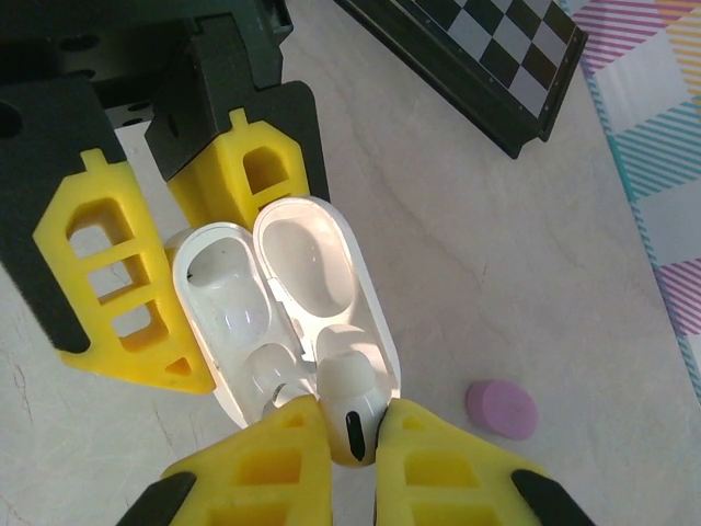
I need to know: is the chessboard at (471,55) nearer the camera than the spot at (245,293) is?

No

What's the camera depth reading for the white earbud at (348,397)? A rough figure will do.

~3 inches

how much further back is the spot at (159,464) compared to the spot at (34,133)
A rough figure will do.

~7 inches

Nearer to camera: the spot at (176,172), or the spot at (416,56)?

The spot at (176,172)

